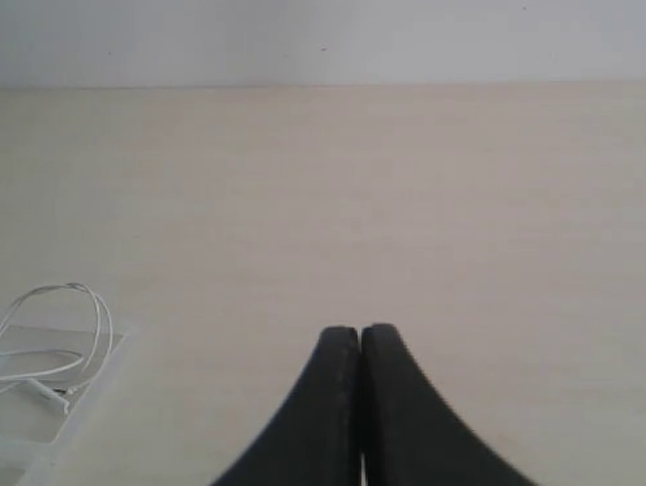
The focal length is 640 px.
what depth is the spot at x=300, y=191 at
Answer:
540 mm
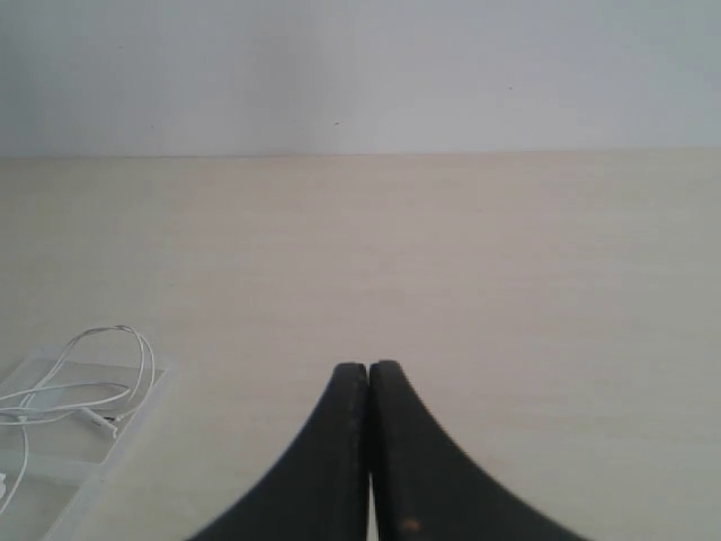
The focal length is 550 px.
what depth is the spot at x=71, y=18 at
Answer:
693 mm
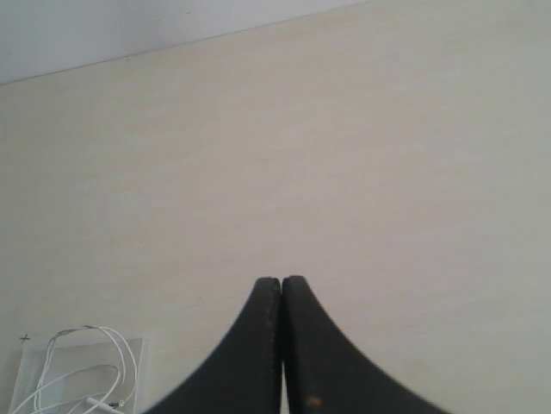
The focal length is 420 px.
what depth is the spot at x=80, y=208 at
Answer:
481 mm
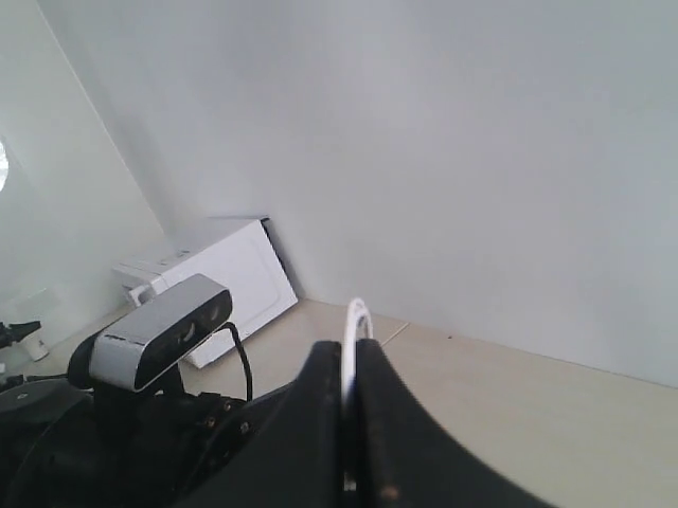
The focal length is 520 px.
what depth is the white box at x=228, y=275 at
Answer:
1310 mm
